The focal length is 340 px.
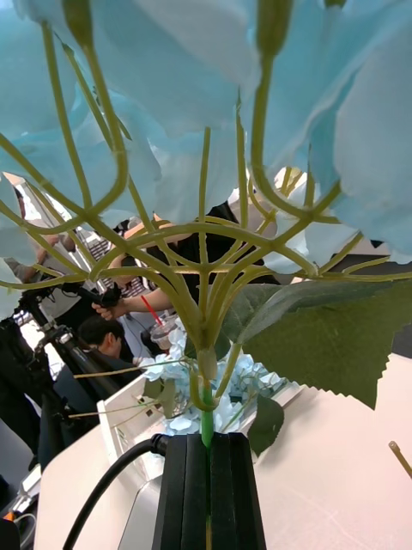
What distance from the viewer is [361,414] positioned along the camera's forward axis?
53.6cm

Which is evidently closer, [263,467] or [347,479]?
[347,479]

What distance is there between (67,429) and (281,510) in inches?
32.11

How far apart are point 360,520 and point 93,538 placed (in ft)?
1.474

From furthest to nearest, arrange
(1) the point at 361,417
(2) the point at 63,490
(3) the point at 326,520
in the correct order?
1. (2) the point at 63,490
2. (1) the point at 361,417
3. (3) the point at 326,520

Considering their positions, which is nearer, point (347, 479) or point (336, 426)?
point (347, 479)

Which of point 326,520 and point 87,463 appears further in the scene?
point 87,463

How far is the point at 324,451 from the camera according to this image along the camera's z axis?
512mm

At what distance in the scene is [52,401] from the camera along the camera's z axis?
1095 mm

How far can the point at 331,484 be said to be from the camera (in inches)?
18.15

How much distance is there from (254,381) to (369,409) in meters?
0.195

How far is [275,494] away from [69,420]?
79.8cm

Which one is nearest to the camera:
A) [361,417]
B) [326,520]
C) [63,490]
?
[326,520]

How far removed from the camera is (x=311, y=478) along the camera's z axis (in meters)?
0.484

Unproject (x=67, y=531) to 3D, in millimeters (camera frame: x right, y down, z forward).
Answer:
(-250, 476, 622)

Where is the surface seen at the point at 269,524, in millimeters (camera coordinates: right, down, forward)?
(93, 338, 454)

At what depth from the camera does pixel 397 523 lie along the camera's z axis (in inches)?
15.16

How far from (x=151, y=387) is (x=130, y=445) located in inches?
5.09

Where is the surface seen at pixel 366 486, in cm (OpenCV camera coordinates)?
(21.6, 27.5, 43.6)

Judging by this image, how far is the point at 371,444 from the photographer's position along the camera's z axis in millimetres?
483

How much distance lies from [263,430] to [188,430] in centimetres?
12.7

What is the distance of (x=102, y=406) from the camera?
28.63 inches

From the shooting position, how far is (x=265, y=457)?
1.820ft
